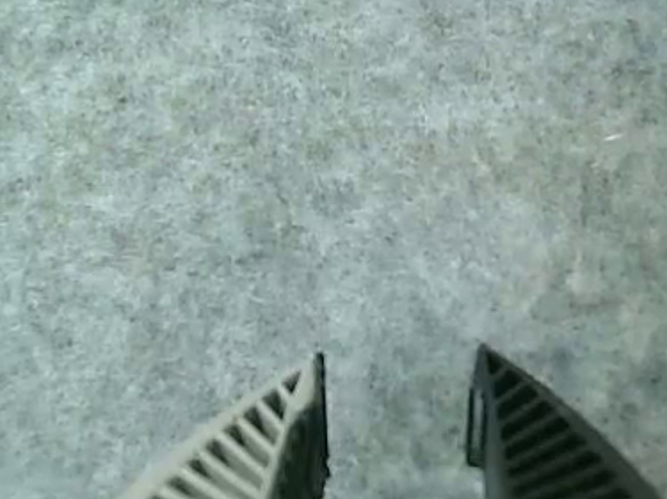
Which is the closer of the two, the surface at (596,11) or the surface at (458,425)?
The surface at (458,425)
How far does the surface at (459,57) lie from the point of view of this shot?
6.7 in
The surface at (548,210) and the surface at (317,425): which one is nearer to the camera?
The surface at (317,425)
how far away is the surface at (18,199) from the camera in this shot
6.7 in
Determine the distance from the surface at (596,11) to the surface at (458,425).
3.7 in
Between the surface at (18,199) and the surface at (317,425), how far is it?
3.4 in
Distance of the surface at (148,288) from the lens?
6.4 in
